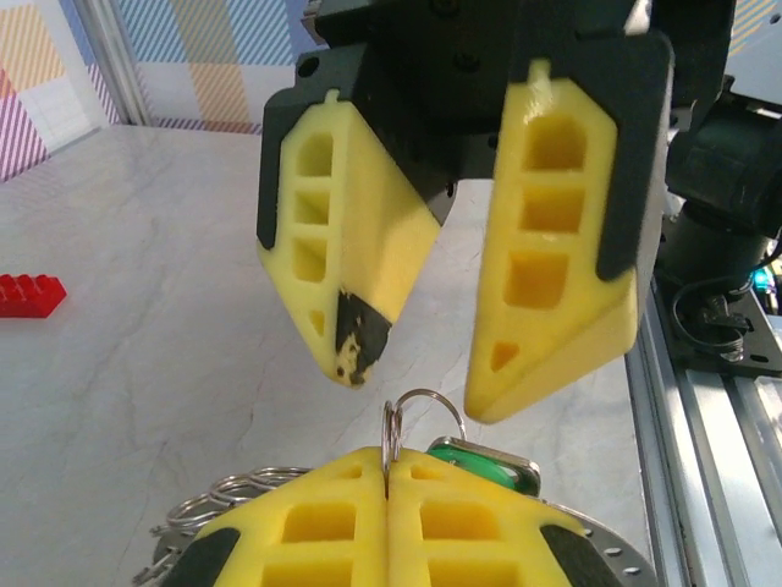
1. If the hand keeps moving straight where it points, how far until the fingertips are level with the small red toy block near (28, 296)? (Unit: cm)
~27.8 cm
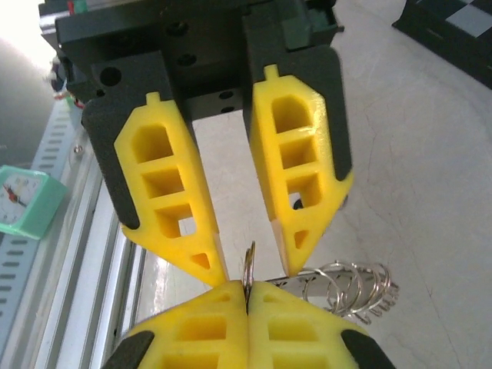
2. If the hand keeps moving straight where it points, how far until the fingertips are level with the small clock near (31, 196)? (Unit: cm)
~18.6 cm
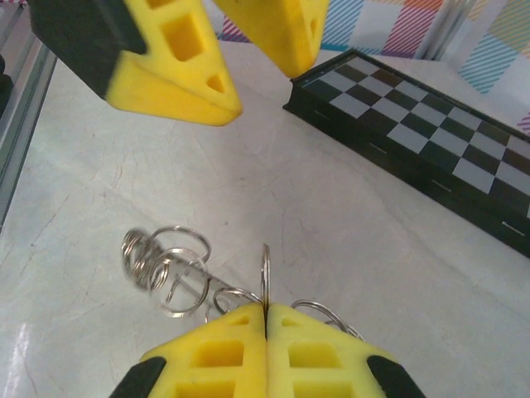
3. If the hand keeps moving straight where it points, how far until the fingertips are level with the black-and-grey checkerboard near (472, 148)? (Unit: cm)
~30.8 cm
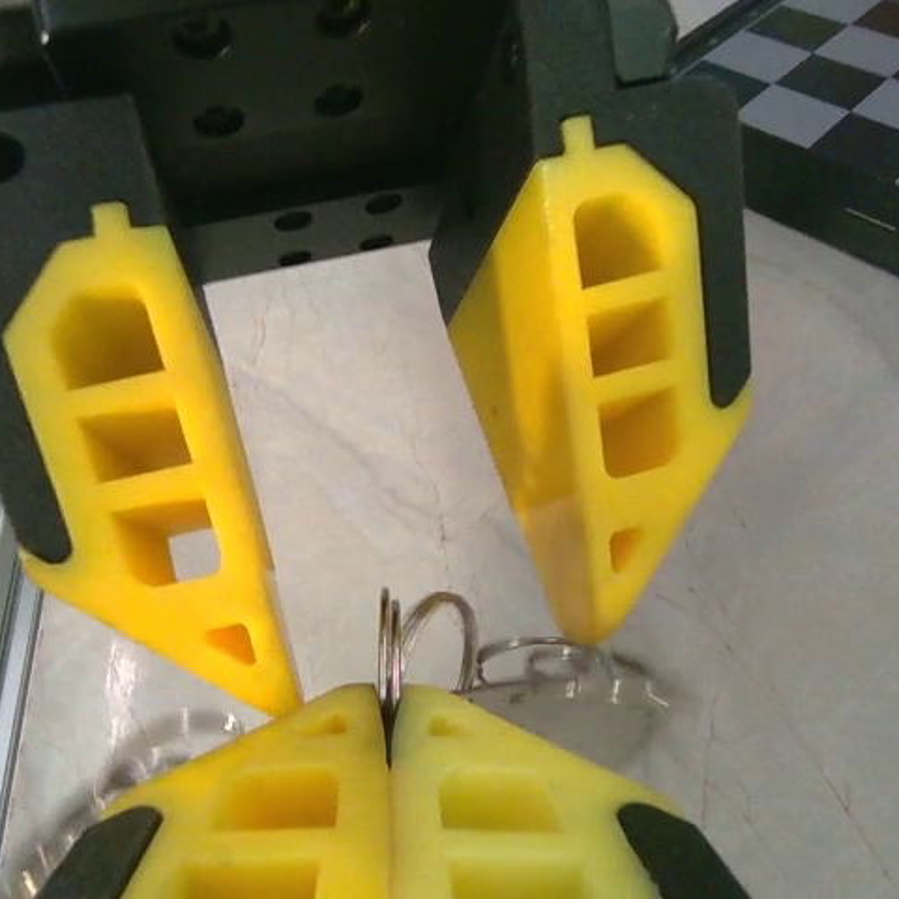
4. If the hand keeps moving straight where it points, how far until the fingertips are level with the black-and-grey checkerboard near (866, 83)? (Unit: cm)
~34.2 cm
